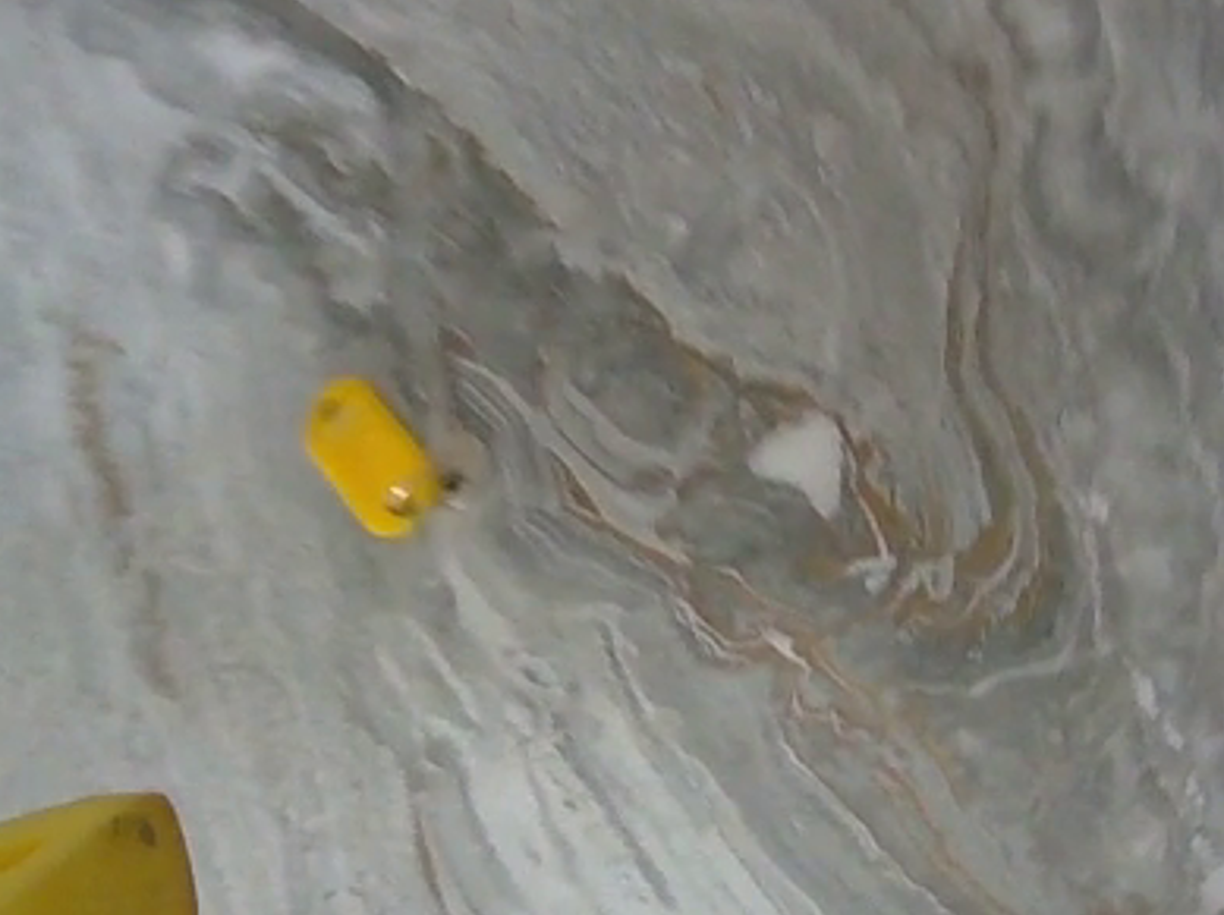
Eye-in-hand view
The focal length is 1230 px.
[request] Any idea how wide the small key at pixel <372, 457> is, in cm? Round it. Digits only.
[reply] 2
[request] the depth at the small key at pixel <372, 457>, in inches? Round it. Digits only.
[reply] 11
